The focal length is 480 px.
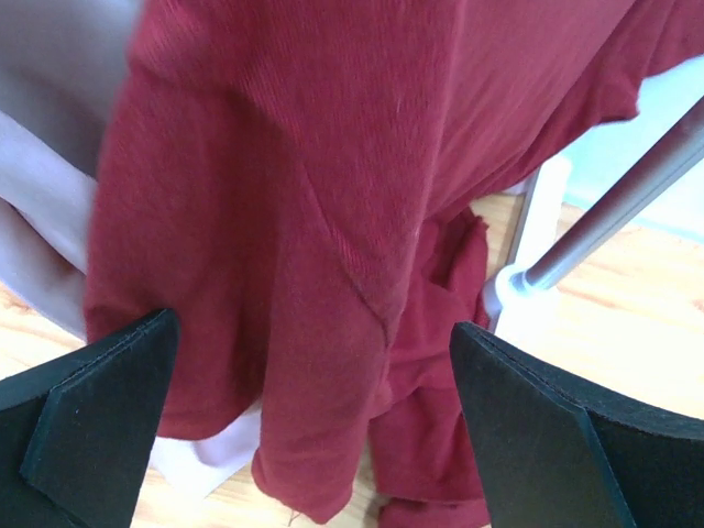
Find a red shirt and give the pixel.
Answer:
[303,165]

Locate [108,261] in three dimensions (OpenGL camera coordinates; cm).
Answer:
(-5.9, 0.1, -11.1)

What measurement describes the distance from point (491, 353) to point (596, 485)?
1.78 inches

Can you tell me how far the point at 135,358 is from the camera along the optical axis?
111 mm

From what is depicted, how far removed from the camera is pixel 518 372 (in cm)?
10.1

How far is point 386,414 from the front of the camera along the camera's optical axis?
1.103ft

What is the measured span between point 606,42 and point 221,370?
0.365 m

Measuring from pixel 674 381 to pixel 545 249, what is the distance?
16.2cm

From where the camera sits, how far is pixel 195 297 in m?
0.129

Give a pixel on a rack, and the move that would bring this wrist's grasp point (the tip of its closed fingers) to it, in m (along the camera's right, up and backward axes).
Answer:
(633, 187), offset (0.180, 0.066, -0.148)

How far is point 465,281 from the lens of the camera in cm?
41.3

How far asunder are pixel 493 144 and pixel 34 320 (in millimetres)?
353

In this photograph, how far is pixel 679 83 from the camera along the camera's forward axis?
0.429 metres

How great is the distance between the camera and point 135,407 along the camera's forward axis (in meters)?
0.112

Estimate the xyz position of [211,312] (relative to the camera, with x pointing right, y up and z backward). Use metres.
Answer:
(-0.042, -0.014, -0.137)

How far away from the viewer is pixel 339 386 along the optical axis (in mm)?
142

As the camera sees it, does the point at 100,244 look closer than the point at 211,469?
Yes

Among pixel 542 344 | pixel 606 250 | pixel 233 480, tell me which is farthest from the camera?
pixel 606 250

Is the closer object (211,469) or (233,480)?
(211,469)
